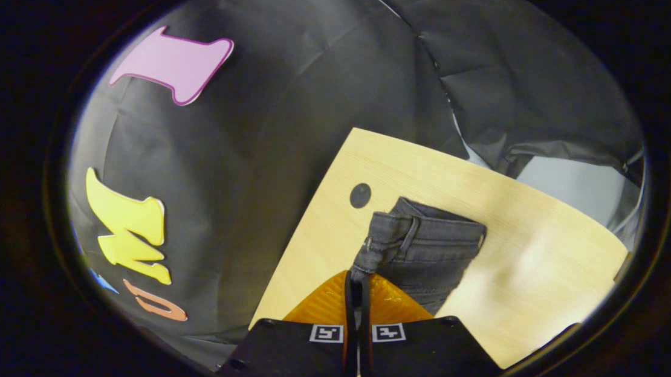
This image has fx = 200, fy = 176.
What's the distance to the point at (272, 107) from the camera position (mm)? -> 374 mm
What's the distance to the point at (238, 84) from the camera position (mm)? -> 305 mm
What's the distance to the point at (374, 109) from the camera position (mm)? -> 499 mm
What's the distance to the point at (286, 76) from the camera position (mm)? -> 353 mm
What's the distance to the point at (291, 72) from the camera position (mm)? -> 353 mm
